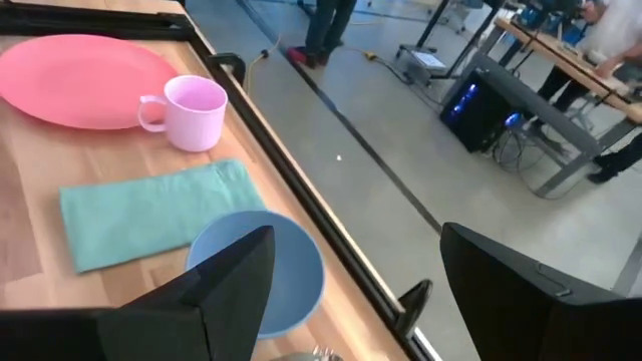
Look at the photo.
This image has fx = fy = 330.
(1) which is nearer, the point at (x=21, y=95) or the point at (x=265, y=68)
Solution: The point at (x=21, y=95) is closest.
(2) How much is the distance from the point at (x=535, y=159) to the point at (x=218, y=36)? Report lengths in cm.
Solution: Estimated: 292.1 cm.
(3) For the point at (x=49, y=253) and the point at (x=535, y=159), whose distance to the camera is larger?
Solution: Probably the point at (x=535, y=159).
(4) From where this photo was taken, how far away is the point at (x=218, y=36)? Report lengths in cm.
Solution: The camera is 249.0 cm from the point at (x=218, y=36).
